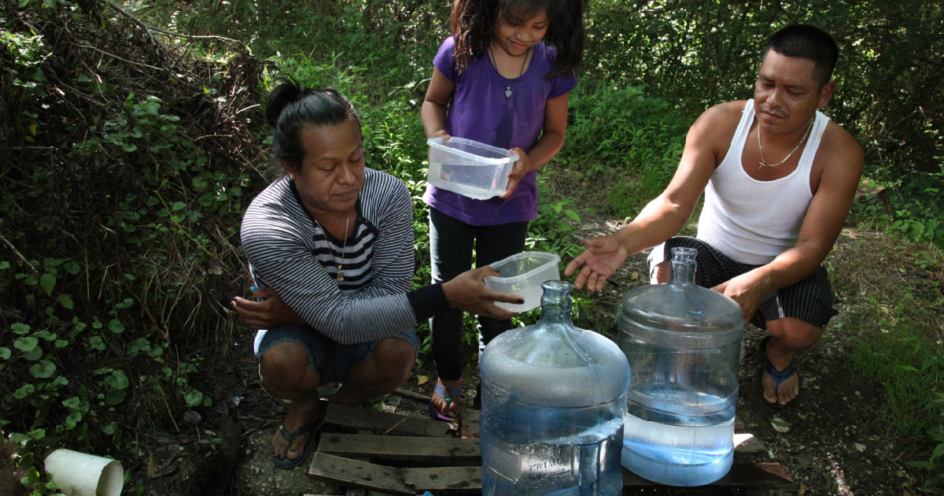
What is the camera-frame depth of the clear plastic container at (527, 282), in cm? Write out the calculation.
Edge pixels: (484, 279), (559, 279)
Physical size parallel to the image plane ≈ 25.9 cm
Size in the image = 559 − 484 = 75 px
Focal length ≈ 690 px
Depth = focal length × physical size ÷ size in the image = 690 × 25.9 ÷ 75 = 238.3 cm
